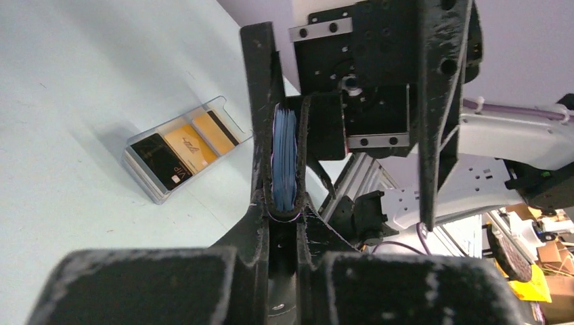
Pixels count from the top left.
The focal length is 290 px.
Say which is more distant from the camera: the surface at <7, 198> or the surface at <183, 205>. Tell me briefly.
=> It's the surface at <183, 205>.
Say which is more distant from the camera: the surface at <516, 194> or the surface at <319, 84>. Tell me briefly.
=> It's the surface at <516, 194>.
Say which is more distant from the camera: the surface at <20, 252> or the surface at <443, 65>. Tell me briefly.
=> It's the surface at <20, 252>.
